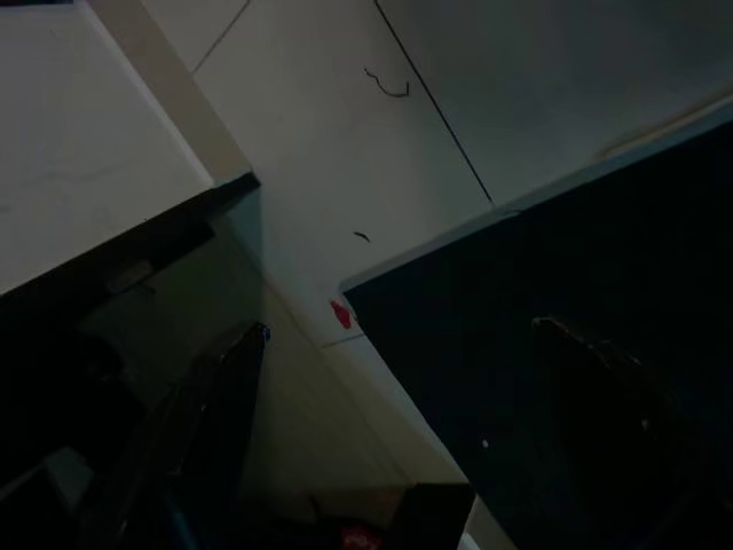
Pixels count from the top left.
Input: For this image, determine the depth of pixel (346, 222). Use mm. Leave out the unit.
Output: 827
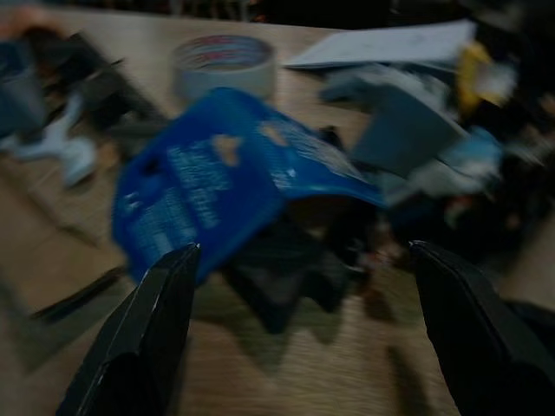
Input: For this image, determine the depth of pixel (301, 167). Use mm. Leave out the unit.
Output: 124
